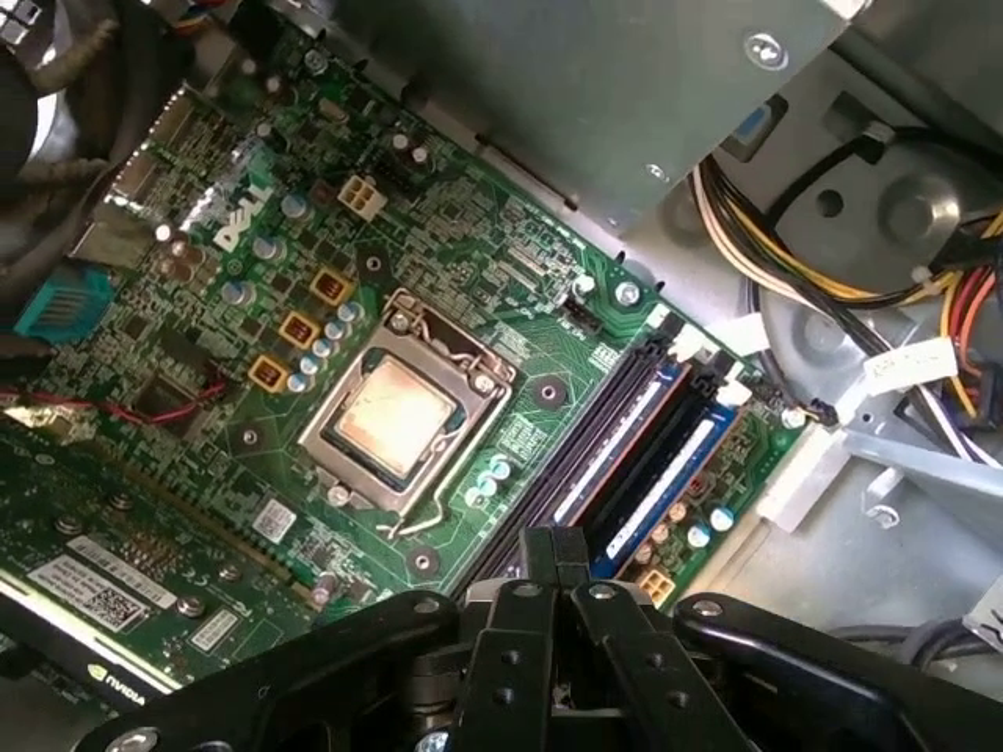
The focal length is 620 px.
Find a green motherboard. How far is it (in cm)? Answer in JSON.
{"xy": [350, 348], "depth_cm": 21.2}
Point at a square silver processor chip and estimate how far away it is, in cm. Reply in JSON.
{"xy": [395, 415], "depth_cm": 21.2}
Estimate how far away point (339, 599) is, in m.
0.220
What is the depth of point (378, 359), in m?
0.211
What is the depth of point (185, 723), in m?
0.077
